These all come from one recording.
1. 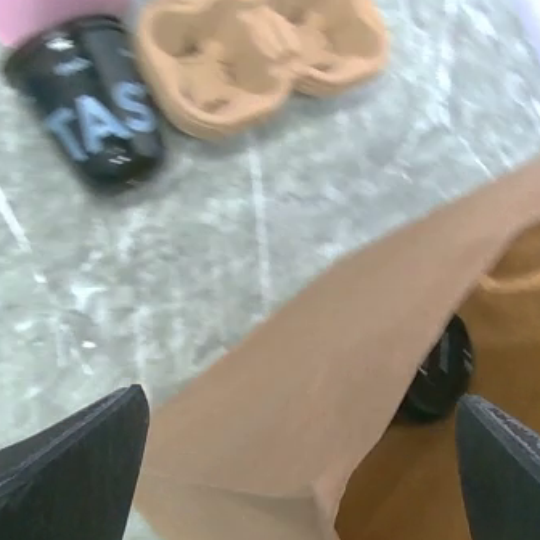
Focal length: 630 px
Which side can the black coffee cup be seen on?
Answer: left
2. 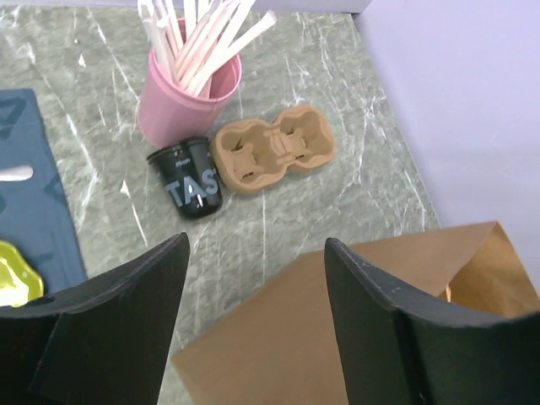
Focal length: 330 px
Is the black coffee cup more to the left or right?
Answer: left
